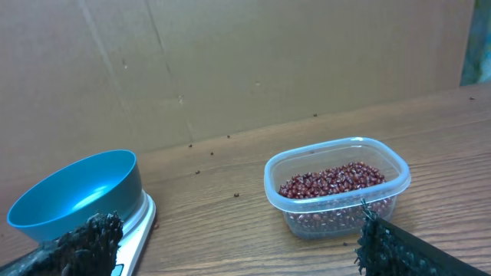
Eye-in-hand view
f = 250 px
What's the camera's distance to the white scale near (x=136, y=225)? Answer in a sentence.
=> That's 14.0 inches.
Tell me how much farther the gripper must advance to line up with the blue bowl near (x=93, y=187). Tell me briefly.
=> 10.9 inches from the fingertips.
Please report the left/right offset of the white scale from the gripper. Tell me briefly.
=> 6.1 inches left to line up with the white scale.
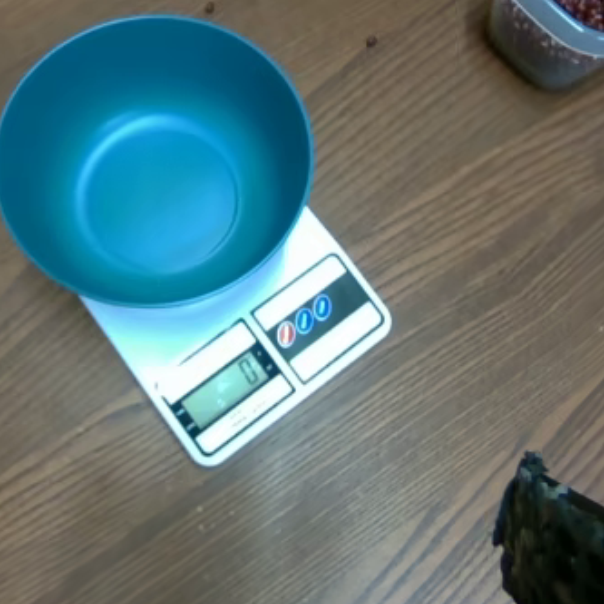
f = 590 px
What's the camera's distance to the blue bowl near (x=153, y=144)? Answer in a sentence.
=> That's 14.8 inches.
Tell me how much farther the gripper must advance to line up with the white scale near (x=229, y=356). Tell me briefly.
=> 9.3 inches from the fingertips.
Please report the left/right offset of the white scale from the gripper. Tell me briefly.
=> 0.1 inches right to line up with the white scale.
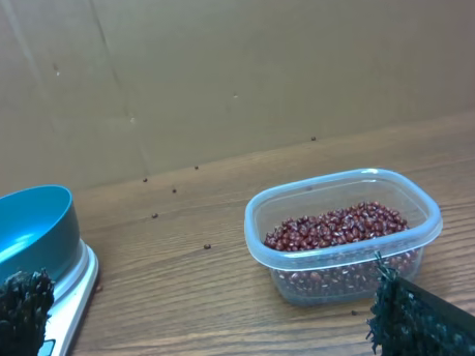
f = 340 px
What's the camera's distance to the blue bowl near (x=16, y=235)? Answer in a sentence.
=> That's 16.8 inches.
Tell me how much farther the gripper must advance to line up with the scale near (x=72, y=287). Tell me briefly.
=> 7.8 inches from the fingertips.
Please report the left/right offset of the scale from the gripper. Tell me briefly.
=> 6.1 inches left to line up with the scale.
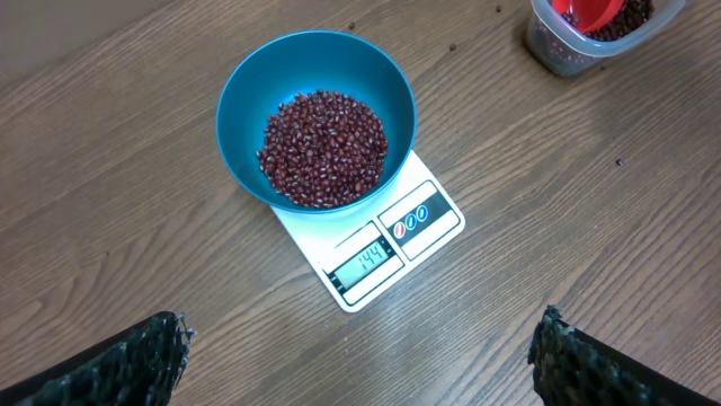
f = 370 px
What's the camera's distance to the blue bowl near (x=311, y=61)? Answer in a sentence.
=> That's 13.7 inches.
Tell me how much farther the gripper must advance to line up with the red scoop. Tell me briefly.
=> 14.3 inches from the fingertips.
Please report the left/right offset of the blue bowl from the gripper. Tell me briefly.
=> 1.9 inches left to line up with the blue bowl.
